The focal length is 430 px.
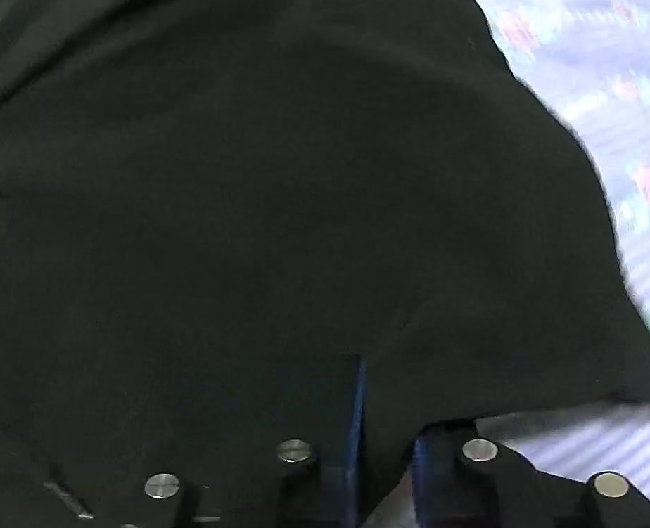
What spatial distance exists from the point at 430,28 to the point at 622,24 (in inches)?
4.61

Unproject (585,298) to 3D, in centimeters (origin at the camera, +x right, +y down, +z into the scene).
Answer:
(7.8, 1.1, 11.4)

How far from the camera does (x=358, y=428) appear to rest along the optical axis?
3.49 inches

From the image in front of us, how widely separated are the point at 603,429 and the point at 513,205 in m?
0.077

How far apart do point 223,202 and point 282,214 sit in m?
0.021

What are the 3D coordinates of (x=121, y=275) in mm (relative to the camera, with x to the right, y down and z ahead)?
(-70, 4, 137)

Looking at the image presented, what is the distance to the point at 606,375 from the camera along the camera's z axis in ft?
0.342

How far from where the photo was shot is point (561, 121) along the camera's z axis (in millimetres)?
139

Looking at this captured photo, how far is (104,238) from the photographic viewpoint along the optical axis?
14.2cm

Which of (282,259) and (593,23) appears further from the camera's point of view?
(593,23)

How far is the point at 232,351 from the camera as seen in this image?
125 mm

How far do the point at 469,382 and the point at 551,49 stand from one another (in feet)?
0.504

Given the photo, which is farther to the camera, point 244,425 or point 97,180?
point 97,180

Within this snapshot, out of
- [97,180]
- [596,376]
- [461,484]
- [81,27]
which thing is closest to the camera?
[461,484]

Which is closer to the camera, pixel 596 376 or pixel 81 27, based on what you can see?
pixel 596 376

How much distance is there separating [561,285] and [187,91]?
152mm

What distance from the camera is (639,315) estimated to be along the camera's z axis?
0.369 ft

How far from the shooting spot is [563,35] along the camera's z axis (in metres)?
0.163

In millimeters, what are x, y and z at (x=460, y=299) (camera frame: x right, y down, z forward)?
(38, 10, 118)

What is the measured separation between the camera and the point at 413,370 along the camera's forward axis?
11.1cm

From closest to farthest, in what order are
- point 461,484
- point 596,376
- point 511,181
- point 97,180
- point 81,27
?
1. point 461,484
2. point 596,376
3. point 511,181
4. point 97,180
5. point 81,27

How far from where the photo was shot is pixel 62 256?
14.2 centimetres

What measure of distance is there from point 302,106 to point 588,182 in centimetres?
10.5
